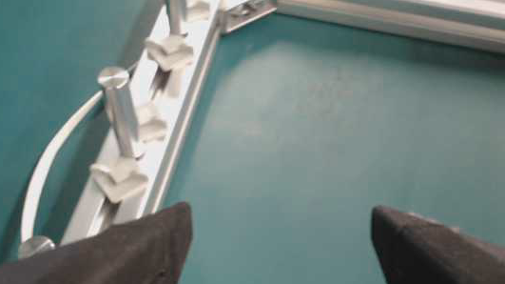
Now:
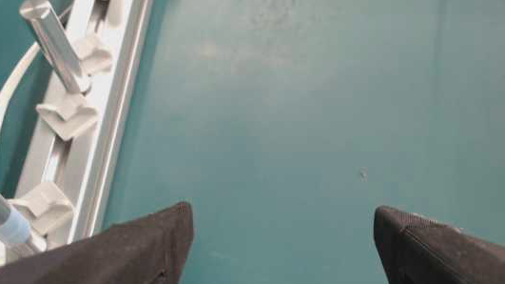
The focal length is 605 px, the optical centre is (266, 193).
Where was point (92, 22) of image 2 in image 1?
[151, 91]
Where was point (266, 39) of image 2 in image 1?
[310, 127]
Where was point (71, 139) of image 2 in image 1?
[120, 202]
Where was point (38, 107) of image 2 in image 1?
[92, 166]
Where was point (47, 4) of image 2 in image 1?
[125, 74]
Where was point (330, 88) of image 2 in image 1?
[367, 182]
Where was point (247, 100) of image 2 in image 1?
[287, 183]
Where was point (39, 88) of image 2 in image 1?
[87, 144]
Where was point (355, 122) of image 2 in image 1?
hidden
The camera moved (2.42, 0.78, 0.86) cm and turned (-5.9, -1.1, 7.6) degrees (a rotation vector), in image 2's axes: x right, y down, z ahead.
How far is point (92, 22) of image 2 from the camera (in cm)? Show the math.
Same point in image 1: (151, 91)
Lens distortion: small
With the camera's turn undone = (151, 91) rotated by (5.9, 1.1, -7.6) degrees = (144, 42)
Shift in x = 144 - 92 = 52 px
Pixels from centre = 144 - 266 = -122 px
Depth = (focal length × move right - pixels from centre × move ahead) / shift = (605 × 2.42 - (-122) × 0.86) / 52 = (1464.1 - (-104.92)) / 52 = 1569.02 / 52 = 30.2 cm
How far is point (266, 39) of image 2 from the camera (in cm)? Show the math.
Same point in image 1: (310, 127)
Lens distortion: small
With the camera's turn undone = (310, 127) rotated by (5.9, 1.1, -7.6) degrees = (309, 57)
Shift in x = 309 - 266 = 43 px
Pixels from centre = 309 - 266 = 43 px
Depth = (focal length × move right - pixels from centre × move ahead) / shift = (605 × 2.42 - 43 × 0.86) / 43 = (1464.1 - 36.98) / 43 = 1427.12 / 43 = 33.2 cm
